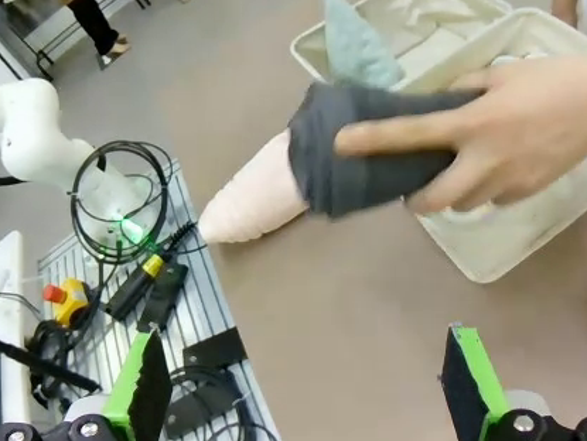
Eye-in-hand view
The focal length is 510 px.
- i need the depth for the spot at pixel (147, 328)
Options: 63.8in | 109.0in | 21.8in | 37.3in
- 37.3in
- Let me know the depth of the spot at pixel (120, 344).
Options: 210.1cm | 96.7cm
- 96.7cm
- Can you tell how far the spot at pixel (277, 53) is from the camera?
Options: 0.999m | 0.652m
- 0.999m
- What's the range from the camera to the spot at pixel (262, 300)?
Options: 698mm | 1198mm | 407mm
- 698mm
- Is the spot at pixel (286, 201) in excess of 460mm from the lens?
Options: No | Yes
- Yes
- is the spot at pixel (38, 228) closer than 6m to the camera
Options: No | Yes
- Yes
